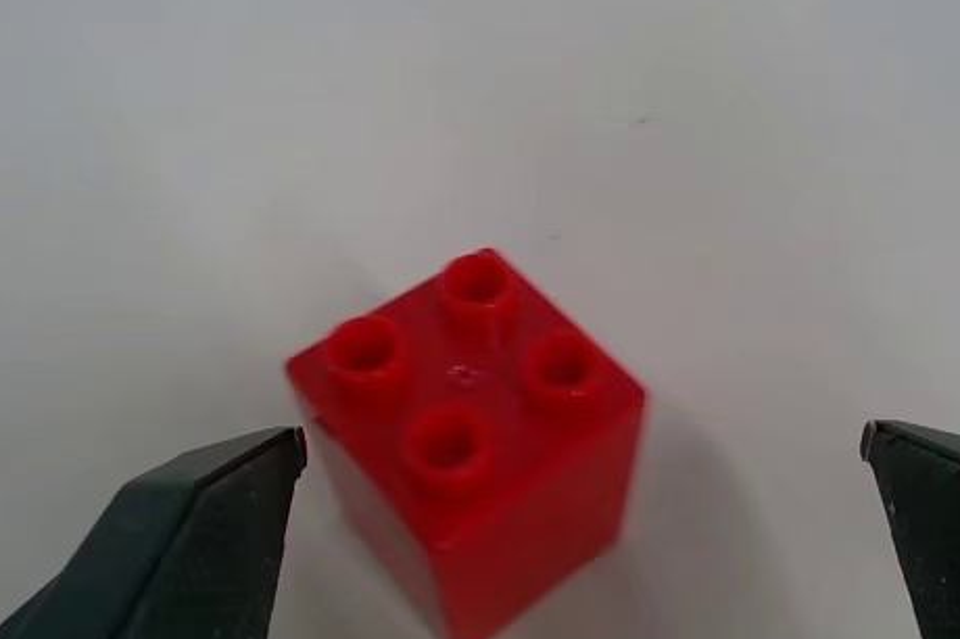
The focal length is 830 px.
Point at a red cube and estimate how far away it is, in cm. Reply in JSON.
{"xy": [474, 433], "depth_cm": 9.8}
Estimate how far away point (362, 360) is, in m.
0.11
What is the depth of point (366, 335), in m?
0.11
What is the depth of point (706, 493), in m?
0.14
